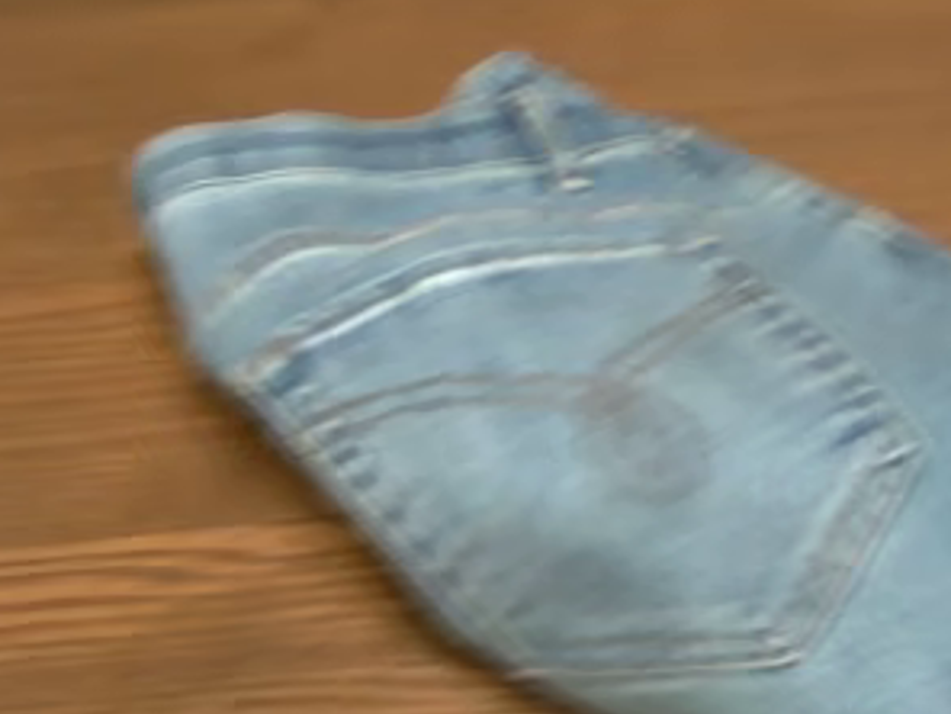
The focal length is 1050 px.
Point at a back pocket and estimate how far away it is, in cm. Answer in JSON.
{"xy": [612, 445], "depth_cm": 23.8}
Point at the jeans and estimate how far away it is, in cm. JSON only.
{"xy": [811, 500], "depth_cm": 22.5}
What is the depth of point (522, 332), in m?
0.27
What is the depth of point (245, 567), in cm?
28.0
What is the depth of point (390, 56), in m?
0.49
